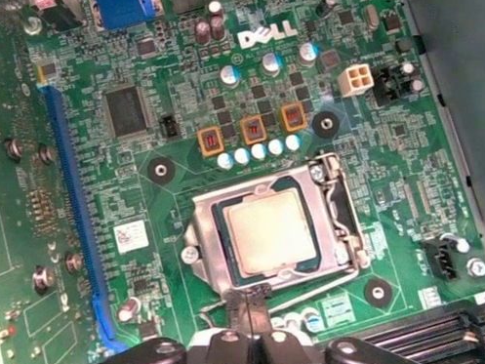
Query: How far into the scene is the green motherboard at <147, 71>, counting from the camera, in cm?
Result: 17.2
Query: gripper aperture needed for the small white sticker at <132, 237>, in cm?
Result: 1.3
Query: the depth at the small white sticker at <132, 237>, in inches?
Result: 6.5
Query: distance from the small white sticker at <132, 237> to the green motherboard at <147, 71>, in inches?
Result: 2.9
